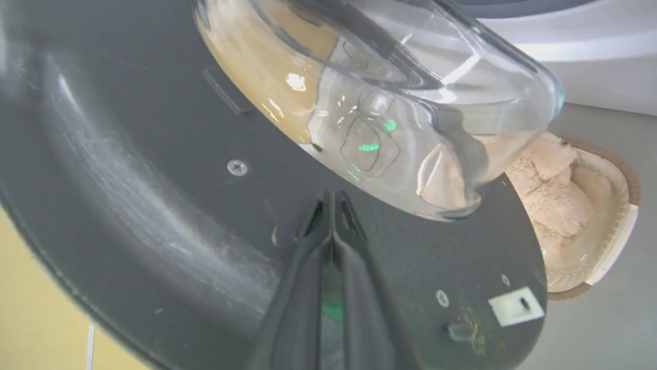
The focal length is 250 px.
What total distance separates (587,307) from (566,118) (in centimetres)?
33.0

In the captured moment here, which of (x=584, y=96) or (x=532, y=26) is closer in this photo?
(x=532, y=26)

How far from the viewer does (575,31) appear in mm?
265

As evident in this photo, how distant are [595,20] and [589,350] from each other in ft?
1.639

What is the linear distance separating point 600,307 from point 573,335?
6.6cm

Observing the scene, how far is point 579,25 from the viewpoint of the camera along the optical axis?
0.842ft

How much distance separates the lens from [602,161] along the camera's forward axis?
323 millimetres

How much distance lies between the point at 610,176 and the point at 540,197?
9.6 cm

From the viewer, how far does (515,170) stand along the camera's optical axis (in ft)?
1.347

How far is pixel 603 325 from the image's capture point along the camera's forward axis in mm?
390

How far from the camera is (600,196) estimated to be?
13.23 inches

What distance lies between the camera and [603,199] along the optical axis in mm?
326

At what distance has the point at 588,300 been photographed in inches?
16.18

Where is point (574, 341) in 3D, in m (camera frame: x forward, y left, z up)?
(0.405, -0.423, -0.273)

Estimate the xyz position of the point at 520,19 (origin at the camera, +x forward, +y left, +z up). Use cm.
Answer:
(29.0, -23.0, 19.5)

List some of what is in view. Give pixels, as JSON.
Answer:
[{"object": "glass bowl", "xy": [410, 103]}]
